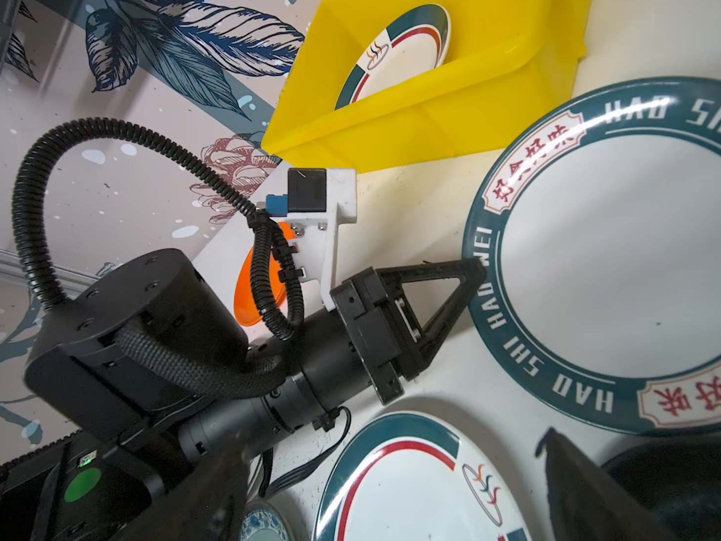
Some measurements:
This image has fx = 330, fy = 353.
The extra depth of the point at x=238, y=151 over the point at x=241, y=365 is 47.0 centimetres.
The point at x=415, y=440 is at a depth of 24.2 centimetres.
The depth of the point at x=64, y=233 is 77.5 centimetres.
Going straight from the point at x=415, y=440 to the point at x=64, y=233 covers 87.1 centimetres.
